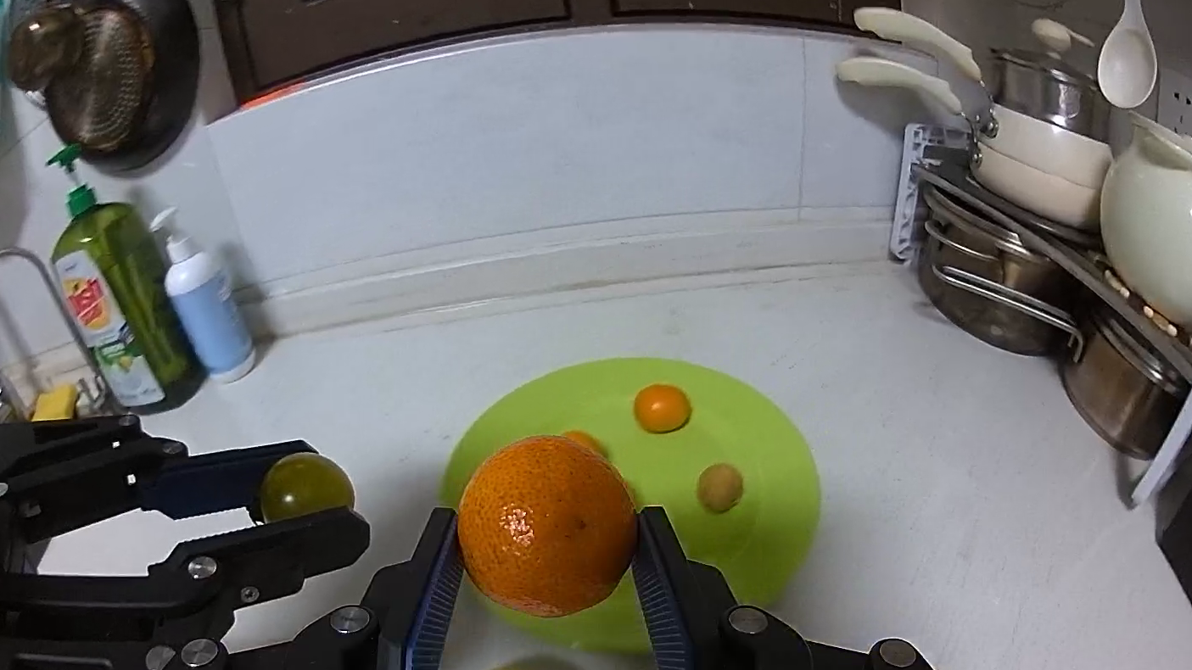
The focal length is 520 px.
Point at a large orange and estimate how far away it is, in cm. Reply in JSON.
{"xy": [546, 527], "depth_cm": 10.0}
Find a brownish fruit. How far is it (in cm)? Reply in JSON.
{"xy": [720, 488], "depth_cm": 27.1}
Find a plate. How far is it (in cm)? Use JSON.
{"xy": [778, 493], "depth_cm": 27.2}
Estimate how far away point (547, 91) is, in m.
0.41
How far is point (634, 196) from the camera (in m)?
0.48
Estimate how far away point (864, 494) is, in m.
0.28
